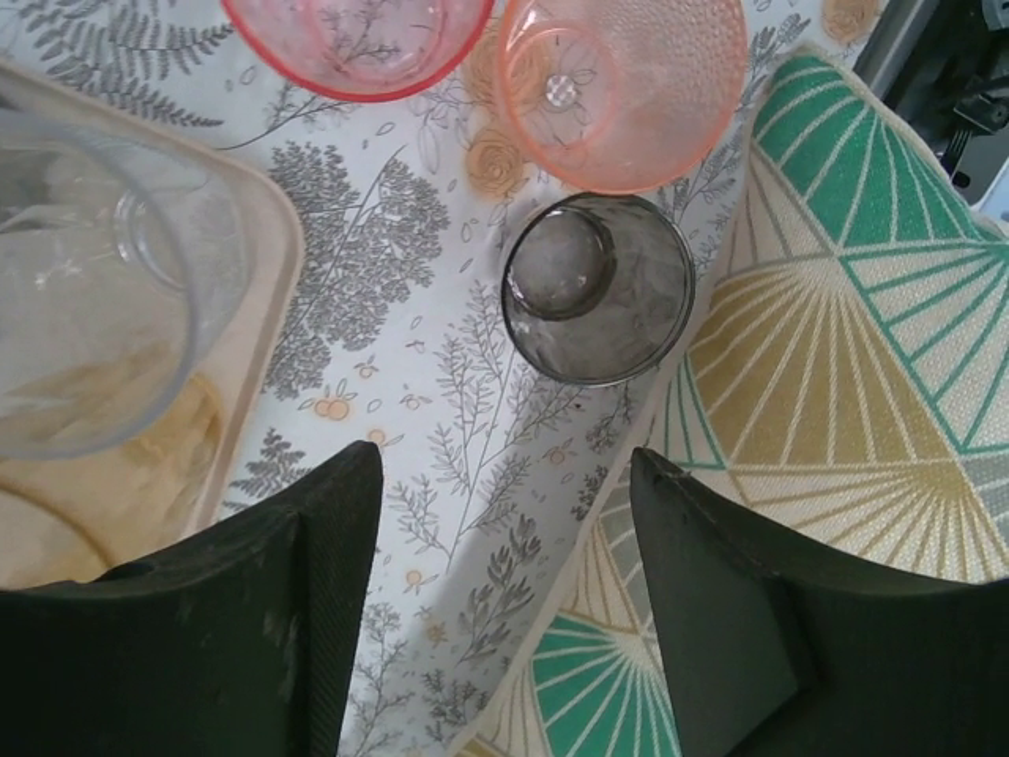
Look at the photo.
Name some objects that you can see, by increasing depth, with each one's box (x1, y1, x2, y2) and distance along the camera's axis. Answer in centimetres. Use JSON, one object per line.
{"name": "green patterned cloth", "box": [459, 50, 1009, 757], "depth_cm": 20.3}
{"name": "orange transparent cup", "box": [222, 0, 493, 103], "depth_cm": 25.9}
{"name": "orange transparent cup", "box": [495, 0, 747, 194], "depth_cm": 27.8}
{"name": "beige tray", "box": [0, 62, 304, 561], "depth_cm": 29.3}

